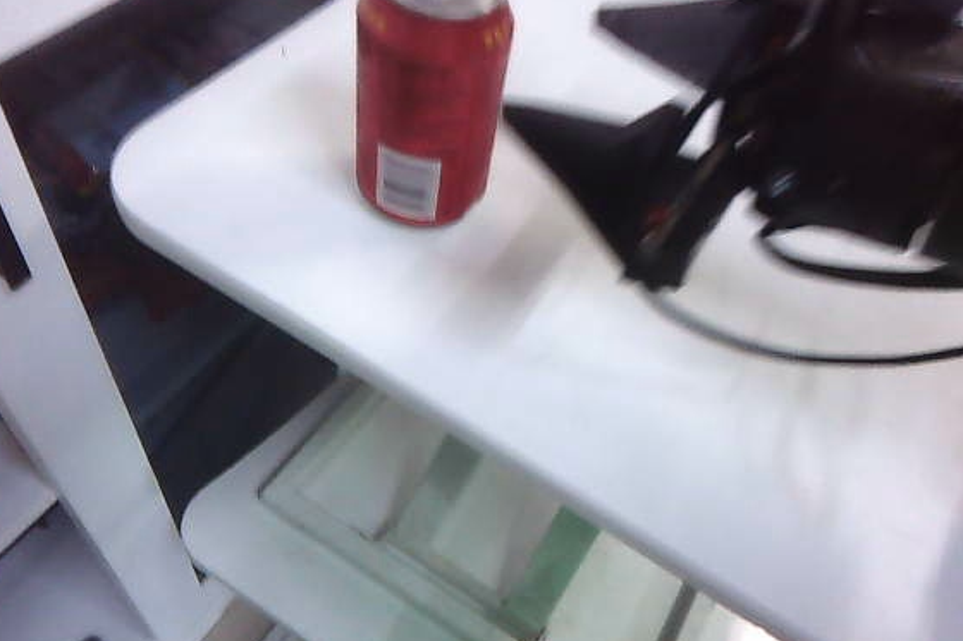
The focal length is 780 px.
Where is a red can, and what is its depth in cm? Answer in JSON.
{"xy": [432, 9], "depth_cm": 29.7}
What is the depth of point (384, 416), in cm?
77.1
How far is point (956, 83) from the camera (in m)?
0.26
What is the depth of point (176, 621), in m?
0.91
